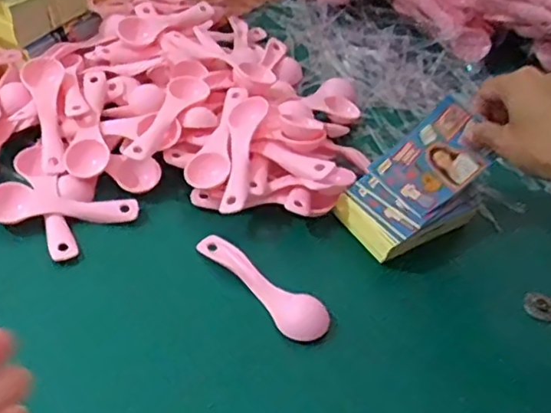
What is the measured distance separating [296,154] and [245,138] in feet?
0.137

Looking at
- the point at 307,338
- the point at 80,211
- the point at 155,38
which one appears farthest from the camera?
the point at 155,38

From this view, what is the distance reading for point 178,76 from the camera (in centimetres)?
54.6

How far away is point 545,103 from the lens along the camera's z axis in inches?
15.18

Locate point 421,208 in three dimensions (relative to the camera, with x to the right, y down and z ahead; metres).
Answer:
(0.105, 0.001, 0.461)

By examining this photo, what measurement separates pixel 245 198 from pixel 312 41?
0.281m

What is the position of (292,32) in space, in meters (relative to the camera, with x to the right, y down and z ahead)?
(0.017, -0.192, 0.675)

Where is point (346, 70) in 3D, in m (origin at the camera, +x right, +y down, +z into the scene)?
(0.072, -0.142, 0.646)

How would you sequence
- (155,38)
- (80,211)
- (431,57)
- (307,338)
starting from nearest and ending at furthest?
1. (307,338)
2. (80,211)
3. (155,38)
4. (431,57)

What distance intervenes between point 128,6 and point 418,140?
12.34 inches

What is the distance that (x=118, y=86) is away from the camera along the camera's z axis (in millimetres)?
520

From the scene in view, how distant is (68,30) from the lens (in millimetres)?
557

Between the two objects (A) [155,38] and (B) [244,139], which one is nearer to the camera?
(B) [244,139]

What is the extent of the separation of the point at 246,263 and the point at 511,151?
0.620 ft

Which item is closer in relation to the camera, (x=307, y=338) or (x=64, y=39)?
(x=307, y=338)

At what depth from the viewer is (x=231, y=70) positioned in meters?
0.546

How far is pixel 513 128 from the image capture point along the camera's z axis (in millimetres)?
399

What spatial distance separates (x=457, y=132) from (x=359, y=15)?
279mm

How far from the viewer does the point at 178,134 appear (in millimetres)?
491

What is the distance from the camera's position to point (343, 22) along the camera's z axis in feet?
2.293

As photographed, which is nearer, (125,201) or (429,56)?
(125,201)

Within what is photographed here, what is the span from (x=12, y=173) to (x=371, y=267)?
0.977 ft

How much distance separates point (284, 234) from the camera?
1.604ft
